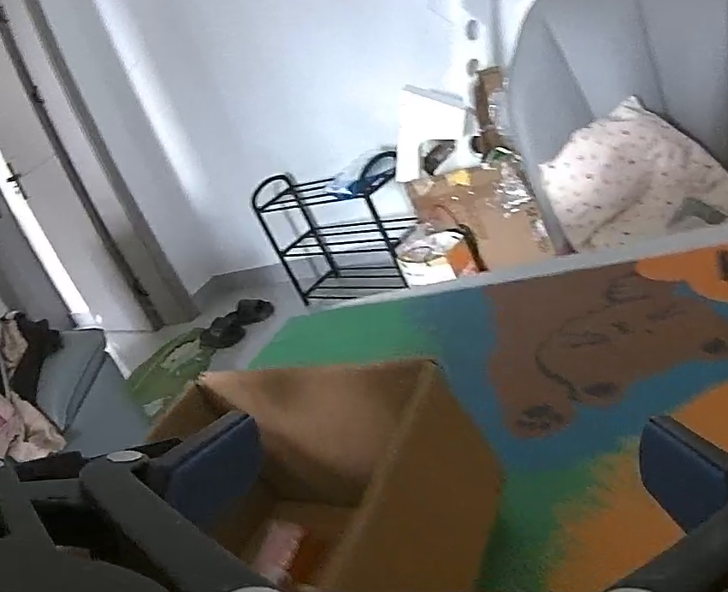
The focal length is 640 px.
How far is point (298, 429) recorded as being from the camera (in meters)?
0.34

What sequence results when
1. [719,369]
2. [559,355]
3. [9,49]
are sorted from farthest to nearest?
[9,49] → [559,355] → [719,369]

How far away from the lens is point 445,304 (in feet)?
1.75

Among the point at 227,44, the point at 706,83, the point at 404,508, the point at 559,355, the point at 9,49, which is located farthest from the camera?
the point at 9,49

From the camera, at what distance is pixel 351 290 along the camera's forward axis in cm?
246.4

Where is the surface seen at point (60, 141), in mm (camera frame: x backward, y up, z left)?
(-2752, 709, 1470)

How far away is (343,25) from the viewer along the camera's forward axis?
2.05 metres

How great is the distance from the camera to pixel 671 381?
0.33 m

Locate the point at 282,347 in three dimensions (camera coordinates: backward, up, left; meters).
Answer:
(-0.603, -0.049, 0.077)

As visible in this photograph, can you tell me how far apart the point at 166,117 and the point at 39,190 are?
93.2 centimetres

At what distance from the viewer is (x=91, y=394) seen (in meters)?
1.62

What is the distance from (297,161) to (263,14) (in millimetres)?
593

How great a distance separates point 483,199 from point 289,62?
3.112ft

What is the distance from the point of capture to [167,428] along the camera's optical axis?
0.33 metres

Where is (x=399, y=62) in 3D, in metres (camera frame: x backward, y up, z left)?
(-2.036, 0.779, -0.105)

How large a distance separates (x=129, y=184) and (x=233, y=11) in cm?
99.5

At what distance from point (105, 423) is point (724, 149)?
1591mm

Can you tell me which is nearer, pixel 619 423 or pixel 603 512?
pixel 603 512

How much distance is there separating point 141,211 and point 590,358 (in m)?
2.77

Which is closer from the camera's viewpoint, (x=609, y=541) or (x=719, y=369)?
(x=609, y=541)

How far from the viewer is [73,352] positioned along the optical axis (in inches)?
64.73

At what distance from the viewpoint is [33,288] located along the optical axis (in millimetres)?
3699

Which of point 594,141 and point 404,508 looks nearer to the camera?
point 404,508
